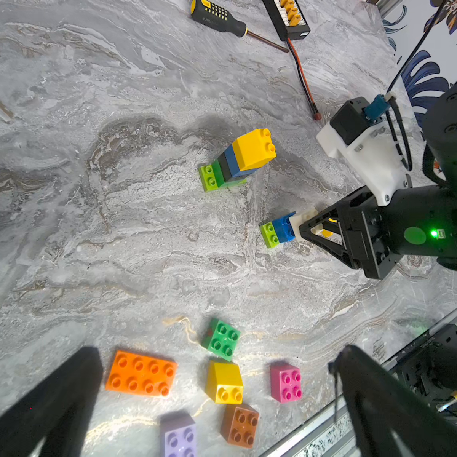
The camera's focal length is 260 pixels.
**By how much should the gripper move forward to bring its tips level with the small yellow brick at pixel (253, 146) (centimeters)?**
21.1 centimeters

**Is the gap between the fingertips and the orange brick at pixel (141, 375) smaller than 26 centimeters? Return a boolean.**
true

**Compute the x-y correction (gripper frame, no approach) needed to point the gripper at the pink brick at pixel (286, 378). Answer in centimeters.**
7.9 centimeters right / 21.6 centimeters down

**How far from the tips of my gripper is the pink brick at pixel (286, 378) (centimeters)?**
26.5 centimeters

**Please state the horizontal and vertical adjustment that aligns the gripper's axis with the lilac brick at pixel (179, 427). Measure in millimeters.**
40 millimeters left / 197 millimeters down

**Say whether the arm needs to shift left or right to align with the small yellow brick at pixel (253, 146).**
right

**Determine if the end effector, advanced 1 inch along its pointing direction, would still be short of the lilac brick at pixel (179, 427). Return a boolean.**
true

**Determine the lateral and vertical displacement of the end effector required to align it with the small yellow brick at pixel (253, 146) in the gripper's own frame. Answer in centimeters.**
3.5 centimeters right / 2.7 centimeters up

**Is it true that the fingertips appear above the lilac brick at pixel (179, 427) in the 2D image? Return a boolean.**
true

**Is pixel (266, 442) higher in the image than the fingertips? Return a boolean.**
false

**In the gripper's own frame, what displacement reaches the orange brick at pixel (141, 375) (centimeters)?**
7.8 centimeters left / 15.5 centimeters down / 9.5 centimeters forward

